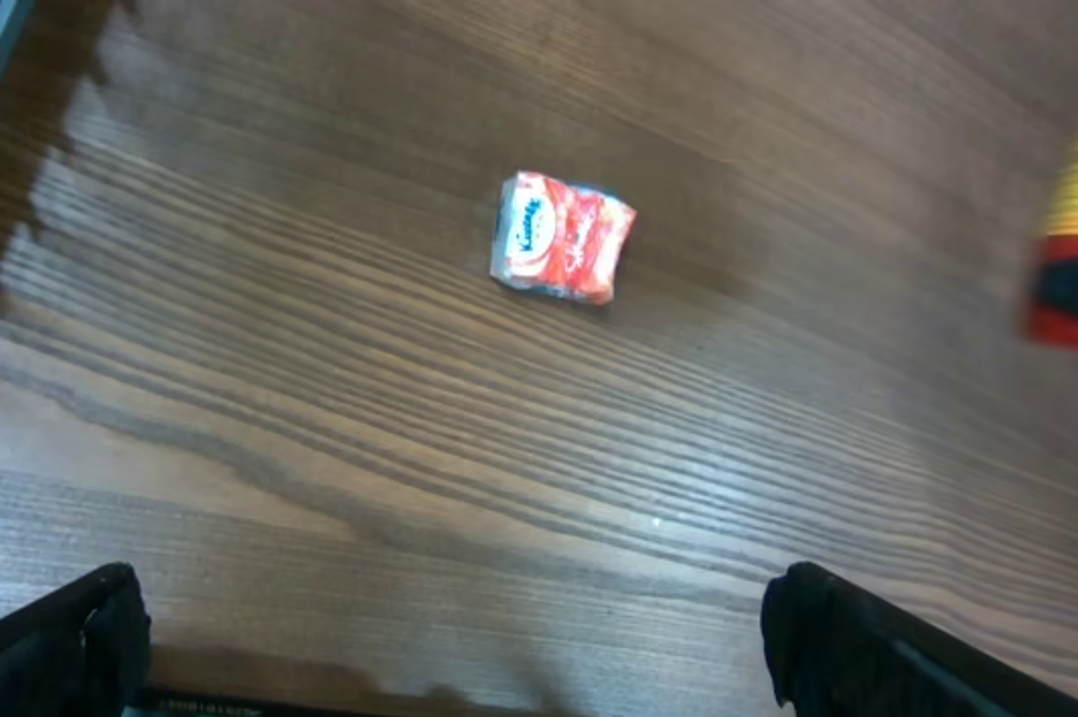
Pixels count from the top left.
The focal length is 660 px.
Width-wise, the package located at (566,223) comes in at 6.5 cm.
